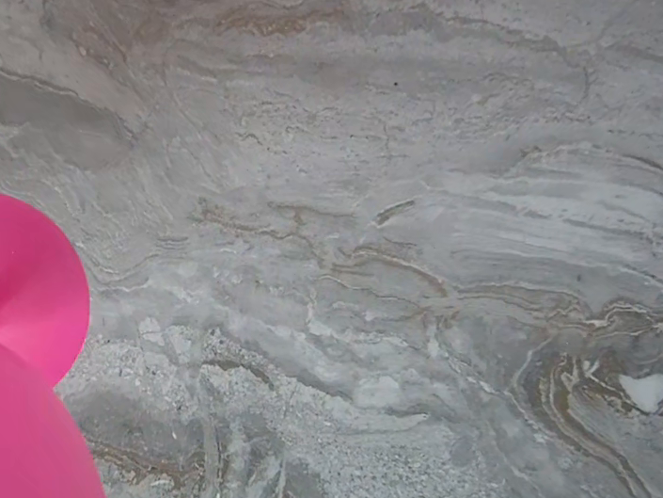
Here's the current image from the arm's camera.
How far is it from the spot at pixel (170, 450) over to the spot at pixel (410, 290) (m)? Digits only.
0.154

Say the depth of the spot at pixel (628, 184). Report lengths in m. Digits only.
0.411

The spot at pixel (639, 167) or the spot at pixel (170, 450), farther from camera?
spot at pixel (639, 167)

Depth to the spot at pixel (61, 88), please. Report lengths in m. Digits only.
0.355

what is distance of the spot at pixel (410, 290) to the camera
Report lengths in m. Digits only.
0.376

the spot at pixel (639, 155) or the spot at pixel (165, 292) nearer to camera
spot at pixel (165, 292)

